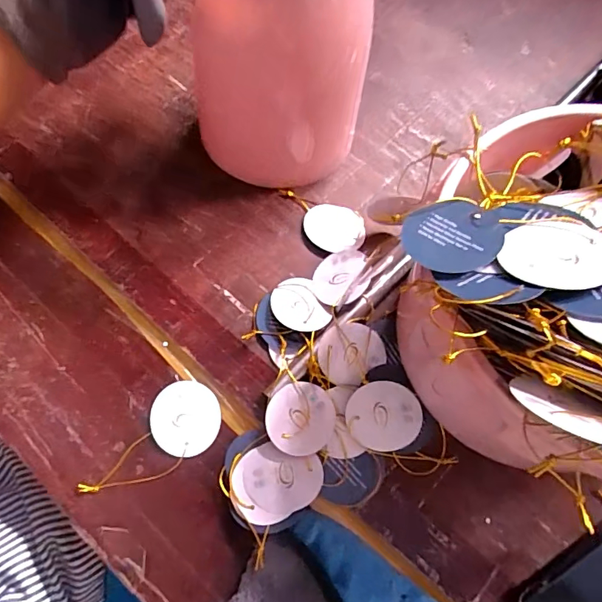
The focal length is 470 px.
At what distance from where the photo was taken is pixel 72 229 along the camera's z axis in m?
0.397

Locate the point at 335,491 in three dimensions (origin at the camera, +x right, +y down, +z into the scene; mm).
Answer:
(23, 132, 327)

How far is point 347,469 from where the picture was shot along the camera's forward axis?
337 mm

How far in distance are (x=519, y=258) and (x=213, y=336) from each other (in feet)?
0.741

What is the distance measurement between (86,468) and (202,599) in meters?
0.118

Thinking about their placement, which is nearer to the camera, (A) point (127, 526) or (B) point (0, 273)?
(A) point (127, 526)

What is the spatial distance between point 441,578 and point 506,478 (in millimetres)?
83

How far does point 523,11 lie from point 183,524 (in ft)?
1.973

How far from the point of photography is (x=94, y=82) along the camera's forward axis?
472 mm

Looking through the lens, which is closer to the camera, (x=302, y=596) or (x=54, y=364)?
(x=302, y=596)

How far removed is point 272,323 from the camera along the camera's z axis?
371 mm

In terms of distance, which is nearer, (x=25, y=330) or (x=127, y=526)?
(x=127, y=526)

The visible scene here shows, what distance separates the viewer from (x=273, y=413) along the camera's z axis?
33.6 centimetres

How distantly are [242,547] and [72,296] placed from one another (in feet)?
0.759

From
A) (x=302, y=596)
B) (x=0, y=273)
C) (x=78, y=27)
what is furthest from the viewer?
(x=0, y=273)

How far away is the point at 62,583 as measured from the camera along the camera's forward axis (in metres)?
0.342

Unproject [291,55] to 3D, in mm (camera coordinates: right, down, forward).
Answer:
(-8, -191, 373)

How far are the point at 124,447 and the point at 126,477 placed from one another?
2.1cm

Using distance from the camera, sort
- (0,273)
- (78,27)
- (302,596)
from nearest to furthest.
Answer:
(302,596) < (78,27) < (0,273)

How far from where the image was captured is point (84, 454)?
32.8 centimetres

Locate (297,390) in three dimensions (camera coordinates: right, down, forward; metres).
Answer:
(-0.003, 0.066, 0.345)

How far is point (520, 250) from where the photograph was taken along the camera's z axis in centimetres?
23.9

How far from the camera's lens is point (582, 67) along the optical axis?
0.523 meters
